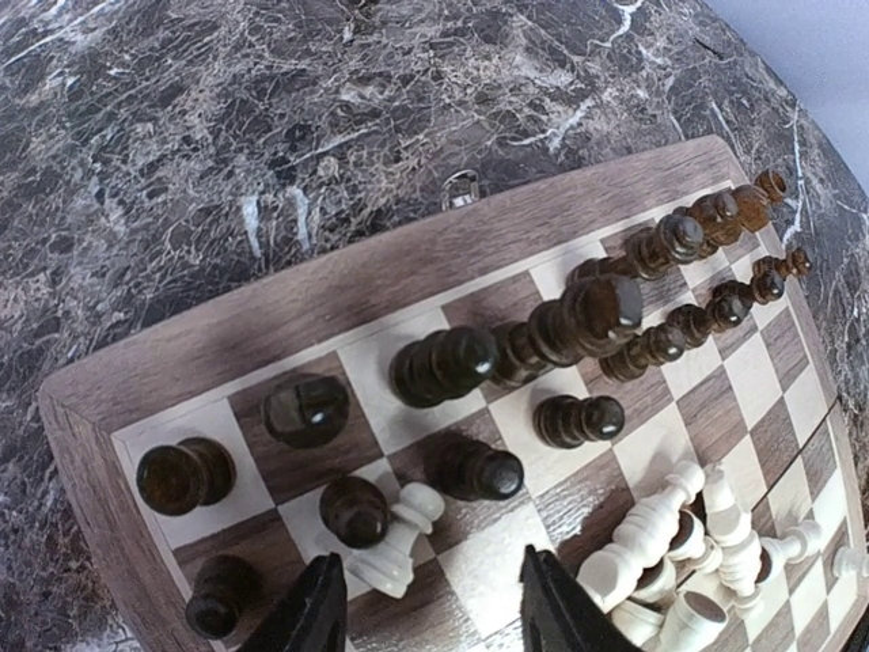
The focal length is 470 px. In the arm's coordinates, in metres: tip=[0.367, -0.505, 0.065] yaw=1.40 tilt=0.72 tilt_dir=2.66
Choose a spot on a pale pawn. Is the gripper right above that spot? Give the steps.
Pale pawn: at (384, 567)
Spot straight below the gripper: (415, 557)
Error right in the image ≈ -0.010 m
Error up in the image ≈ 0.001 m
Image right, in the arm's axes = (cos(yaw), sin(yaw)) = (cos(1.40), sin(1.40)) = (0.170, 0.985)
Image up, in the arm's axes = (-sin(yaw), cos(yaw)) = (-0.985, 0.170)
Move = error right × image right + error up × image up = -0.010 × (0.170, 0.985) + 0.001 × (-0.985, 0.170) = (-0.003, -0.010) m
Target = tip + move = (0.367, -0.505) + (-0.003, -0.010) = (0.364, -0.515) m
Length of the move = √((-0.003)² + (-0.010)²) = 0.010 m
Lined up (within 0.02 m)? 0.010 < 0.02, so yes
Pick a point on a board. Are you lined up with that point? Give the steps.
Board: at (747, 401)
Spot straight below the gripper: (415, 557)
Error right in the image ≈ 0.130 m
Error up in the image ≈ 0.037 m
Image right, in the arm's axes = (cos(yaw), sin(yaw)) = (cos(1.40), sin(1.40)) = (0.170, 0.985)
Image up, in the arm's axes = (-sin(yaw), cos(yaw)) = (-0.985, 0.170)
Move = error right × image right + error up × image up = 0.130 × (0.170, 0.985) + 0.037 × (-0.985, 0.170) = (-0.014, 0.134) m
Target = tip + move = (0.367, -0.505) + (-0.014, 0.134) = (0.353, -0.371) m
Length of the move = √((-0.014)² + 0.134²) = 0.135 m
Lined up (within 0.02 m)? 0.135 ≥ 0.02, so no
